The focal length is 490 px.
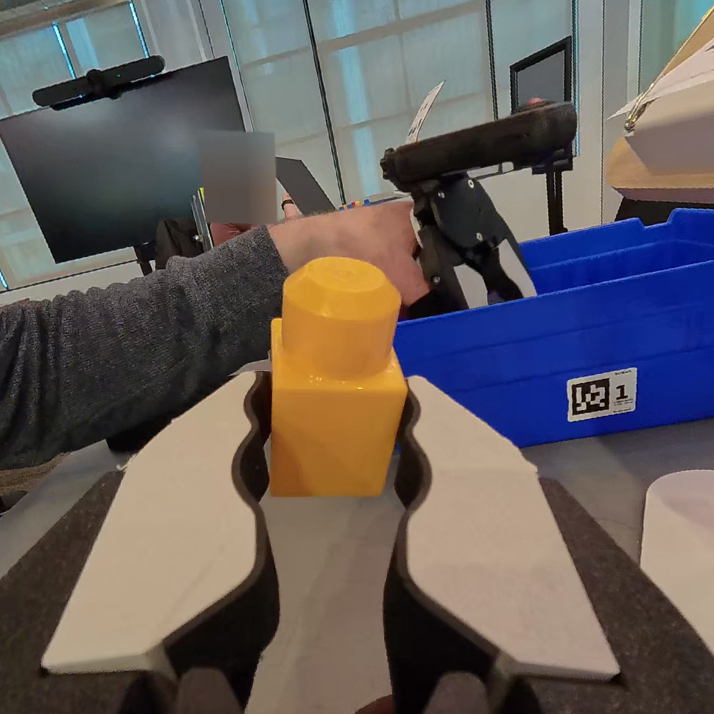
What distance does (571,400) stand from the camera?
0.316 metres

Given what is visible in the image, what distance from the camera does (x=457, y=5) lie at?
4688mm

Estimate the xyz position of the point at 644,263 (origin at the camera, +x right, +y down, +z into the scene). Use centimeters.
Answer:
(25.9, -7.8, 48.0)

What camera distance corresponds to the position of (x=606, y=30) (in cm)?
462.4

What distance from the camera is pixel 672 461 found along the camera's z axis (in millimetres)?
287

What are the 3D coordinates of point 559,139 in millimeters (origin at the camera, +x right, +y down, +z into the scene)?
(114, -120, 311)

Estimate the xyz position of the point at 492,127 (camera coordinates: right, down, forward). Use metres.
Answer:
(0.079, -0.133, 0.324)

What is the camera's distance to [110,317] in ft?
1.200

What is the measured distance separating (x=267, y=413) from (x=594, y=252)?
0.445m

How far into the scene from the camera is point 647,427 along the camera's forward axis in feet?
1.068

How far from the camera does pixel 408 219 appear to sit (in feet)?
1.241

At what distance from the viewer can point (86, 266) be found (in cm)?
496.8

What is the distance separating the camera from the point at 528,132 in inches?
12.29
